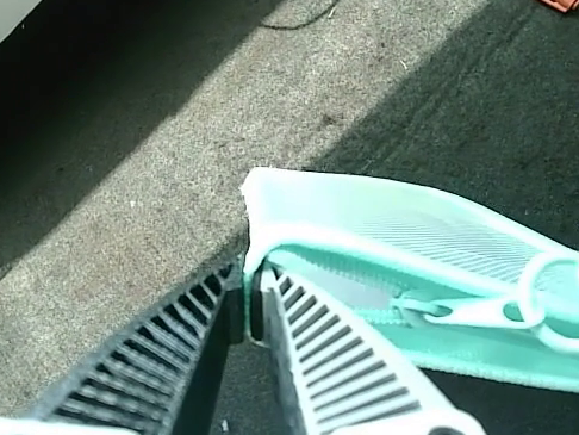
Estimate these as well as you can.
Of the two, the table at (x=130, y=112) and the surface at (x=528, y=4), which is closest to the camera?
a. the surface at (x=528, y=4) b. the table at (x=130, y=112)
a
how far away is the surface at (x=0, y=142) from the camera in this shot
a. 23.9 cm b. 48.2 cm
b
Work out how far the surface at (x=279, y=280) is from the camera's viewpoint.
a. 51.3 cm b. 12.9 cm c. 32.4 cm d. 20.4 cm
b
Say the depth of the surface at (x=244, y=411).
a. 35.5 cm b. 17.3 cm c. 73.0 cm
a
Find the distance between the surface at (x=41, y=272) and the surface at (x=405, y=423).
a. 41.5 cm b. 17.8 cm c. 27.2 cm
a
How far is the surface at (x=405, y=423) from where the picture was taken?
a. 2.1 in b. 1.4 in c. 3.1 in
c
